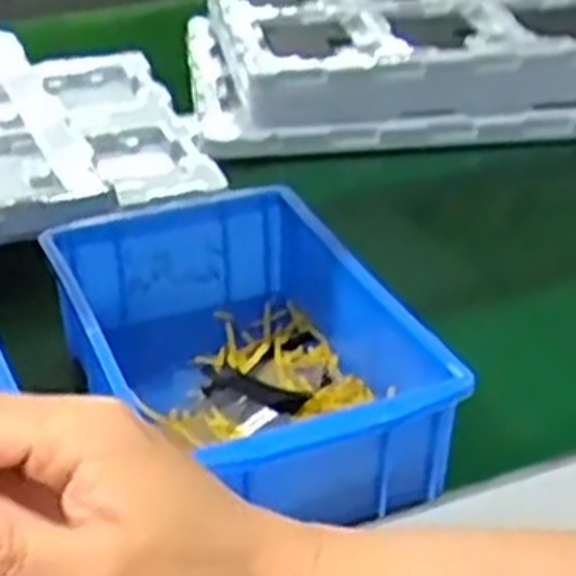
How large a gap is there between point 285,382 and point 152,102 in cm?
41.3

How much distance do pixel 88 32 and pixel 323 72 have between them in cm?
47.6

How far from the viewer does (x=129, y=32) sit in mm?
1125

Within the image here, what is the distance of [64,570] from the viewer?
0.26m

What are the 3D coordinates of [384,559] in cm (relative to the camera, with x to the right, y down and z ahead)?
(2.9, 8.2, 31.2)

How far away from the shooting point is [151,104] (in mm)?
846

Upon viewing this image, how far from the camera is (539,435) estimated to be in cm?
117.0

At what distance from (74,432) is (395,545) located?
0.11m

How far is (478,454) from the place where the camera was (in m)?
1.23

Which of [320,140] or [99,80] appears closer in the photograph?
[320,140]

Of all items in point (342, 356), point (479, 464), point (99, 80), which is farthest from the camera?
point (479, 464)

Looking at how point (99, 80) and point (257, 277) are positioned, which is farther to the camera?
point (99, 80)

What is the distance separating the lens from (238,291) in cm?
58.5

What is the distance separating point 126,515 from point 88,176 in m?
0.40

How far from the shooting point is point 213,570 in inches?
11.17

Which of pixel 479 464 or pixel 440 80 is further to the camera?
pixel 479 464

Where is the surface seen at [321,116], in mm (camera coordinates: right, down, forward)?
(25, -125, 778)

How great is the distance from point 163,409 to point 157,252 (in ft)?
0.32

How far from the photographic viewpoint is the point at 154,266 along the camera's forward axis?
0.55 meters

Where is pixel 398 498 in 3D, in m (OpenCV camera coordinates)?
(0.046, 0.088, 0.432)

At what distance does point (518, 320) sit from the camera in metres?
1.05

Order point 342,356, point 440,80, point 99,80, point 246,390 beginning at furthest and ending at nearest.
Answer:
1. point 99,80
2. point 440,80
3. point 342,356
4. point 246,390

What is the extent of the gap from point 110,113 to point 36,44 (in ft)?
1.24
